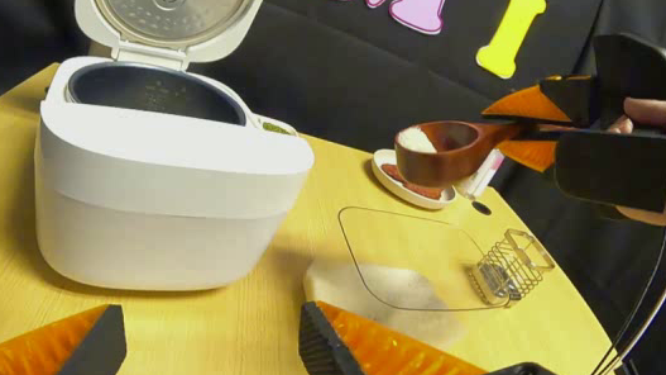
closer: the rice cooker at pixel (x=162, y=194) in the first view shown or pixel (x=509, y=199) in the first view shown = The rice cooker at pixel (x=162, y=194) in the first view shown.
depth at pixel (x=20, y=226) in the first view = 0.317 m.
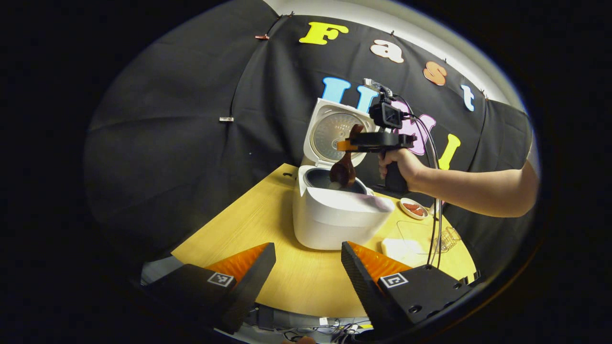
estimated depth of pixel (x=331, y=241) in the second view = 0.318 m.
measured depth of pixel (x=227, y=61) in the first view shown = 0.809 m.
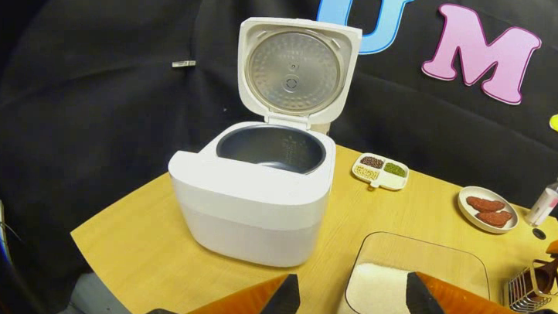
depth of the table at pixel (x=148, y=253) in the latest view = 0.374 m.
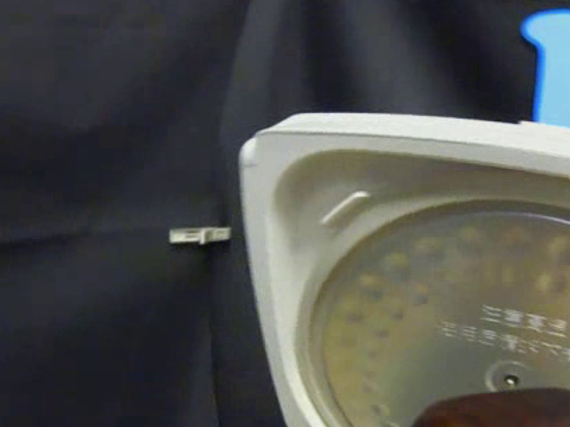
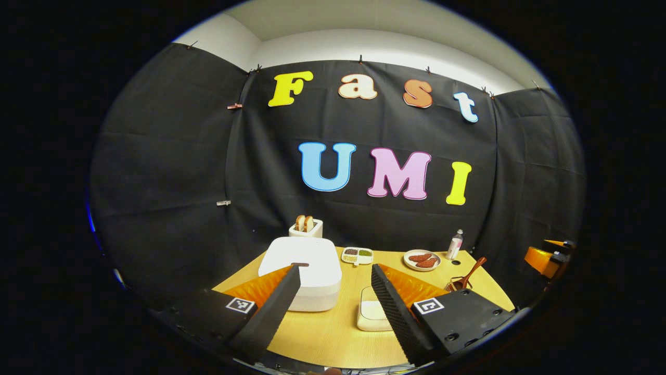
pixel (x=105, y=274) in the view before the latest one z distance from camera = 0.798 m.
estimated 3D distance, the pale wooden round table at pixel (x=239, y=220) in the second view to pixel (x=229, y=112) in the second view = 0.696 m.
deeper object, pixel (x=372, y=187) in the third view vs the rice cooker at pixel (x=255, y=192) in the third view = Pixel (x=372, y=187) in the third view.
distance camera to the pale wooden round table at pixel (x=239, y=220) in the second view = 0.382 m.
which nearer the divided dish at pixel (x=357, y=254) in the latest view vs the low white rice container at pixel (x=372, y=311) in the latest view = The low white rice container.
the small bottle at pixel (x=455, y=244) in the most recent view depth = 0.627 m.
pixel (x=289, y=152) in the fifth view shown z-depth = 0.931 m.
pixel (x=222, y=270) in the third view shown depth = 0.366 m.
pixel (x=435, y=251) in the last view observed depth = 0.835 m.
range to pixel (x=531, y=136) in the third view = 0.469 m.
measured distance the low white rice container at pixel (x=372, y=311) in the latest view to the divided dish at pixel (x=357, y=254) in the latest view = 0.405 m.
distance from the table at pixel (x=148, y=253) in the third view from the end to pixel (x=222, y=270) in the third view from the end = 0.149 m.
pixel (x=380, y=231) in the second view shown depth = 0.488 m.
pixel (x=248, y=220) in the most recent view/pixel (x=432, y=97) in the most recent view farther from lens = Pixel (x=248, y=220) in the most recent view.
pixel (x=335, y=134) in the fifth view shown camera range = 0.876 m.
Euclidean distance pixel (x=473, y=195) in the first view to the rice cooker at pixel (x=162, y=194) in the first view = 0.819 m.
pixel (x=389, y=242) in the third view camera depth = 0.318 m.
